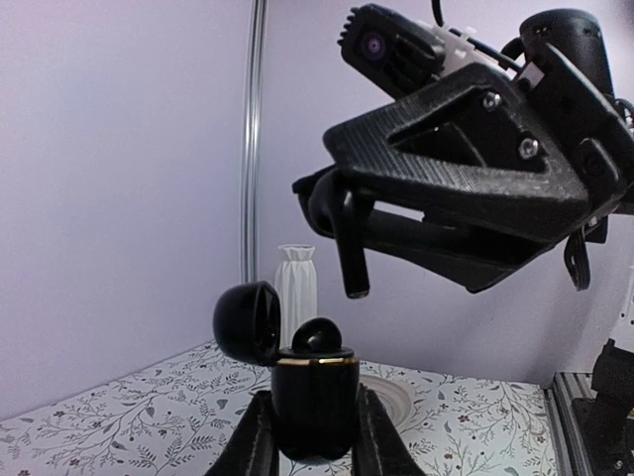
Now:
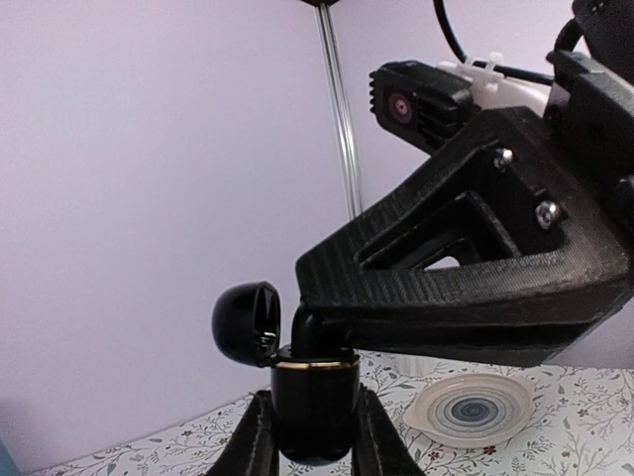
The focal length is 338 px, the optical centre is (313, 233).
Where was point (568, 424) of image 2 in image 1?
[449, 429]
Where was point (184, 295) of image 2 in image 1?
[65, 261]
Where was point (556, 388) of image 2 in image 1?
[436, 394]
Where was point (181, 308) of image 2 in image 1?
[60, 276]
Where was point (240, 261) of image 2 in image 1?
[125, 232]
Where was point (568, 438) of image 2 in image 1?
[449, 441]
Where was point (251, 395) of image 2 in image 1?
[125, 377]
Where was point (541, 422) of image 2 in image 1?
[422, 425]
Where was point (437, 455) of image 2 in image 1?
hidden
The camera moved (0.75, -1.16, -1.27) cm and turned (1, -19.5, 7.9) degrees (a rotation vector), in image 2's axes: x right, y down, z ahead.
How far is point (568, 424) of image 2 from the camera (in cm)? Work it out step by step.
Match in image 1: (449, 429)
Lens distortion: too large to triangulate
Estimated depth ≈ 32.5 cm
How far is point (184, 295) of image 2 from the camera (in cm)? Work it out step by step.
Match in image 1: (65, 261)
Lens distortion: too large to triangulate
Estimated depth ≈ 55.3 cm
